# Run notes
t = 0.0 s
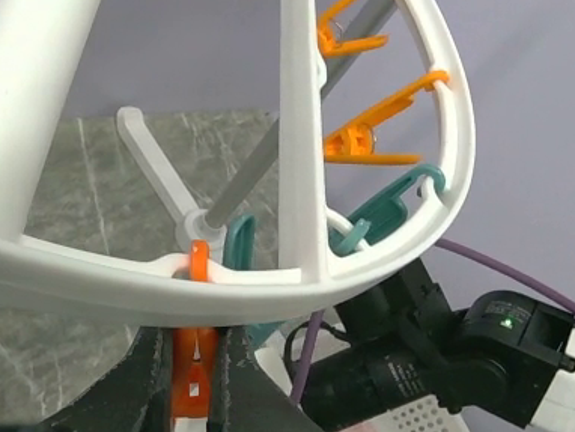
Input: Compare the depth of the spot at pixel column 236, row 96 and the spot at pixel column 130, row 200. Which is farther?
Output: The spot at pixel column 236, row 96, by depth.
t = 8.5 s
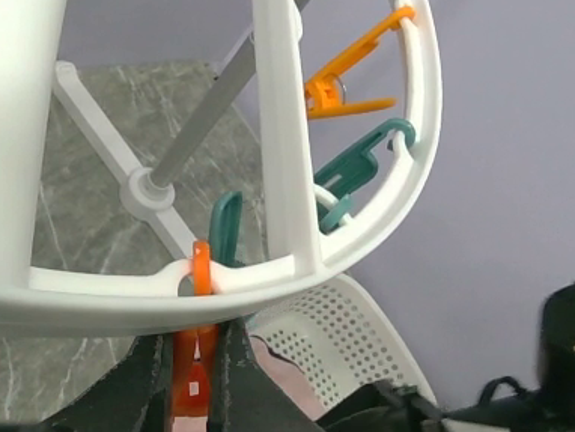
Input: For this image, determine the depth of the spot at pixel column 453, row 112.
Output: Its depth is about 76.5 centimetres.
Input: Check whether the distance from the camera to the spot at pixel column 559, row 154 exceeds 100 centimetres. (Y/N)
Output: N
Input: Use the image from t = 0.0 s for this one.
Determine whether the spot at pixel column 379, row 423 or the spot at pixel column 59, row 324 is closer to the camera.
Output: Going with the spot at pixel column 59, row 324.
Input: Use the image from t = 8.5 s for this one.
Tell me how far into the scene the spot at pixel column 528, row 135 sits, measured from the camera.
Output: 72.2 centimetres or so.
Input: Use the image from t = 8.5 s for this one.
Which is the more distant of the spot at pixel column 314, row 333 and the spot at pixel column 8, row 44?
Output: The spot at pixel column 314, row 333 lies farther out.
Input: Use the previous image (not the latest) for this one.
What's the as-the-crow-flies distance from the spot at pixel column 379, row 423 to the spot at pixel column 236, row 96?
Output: Approximately 49.0 centimetres.
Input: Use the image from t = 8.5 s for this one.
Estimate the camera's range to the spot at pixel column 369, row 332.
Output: The spot at pixel column 369, row 332 sits about 70.3 centimetres away.
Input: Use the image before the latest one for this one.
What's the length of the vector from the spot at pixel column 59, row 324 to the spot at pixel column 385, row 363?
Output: About 30.7 centimetres.
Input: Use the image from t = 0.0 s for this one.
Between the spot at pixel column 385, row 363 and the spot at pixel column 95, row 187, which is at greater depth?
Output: Farther: the spot at pixel column 95, row 187
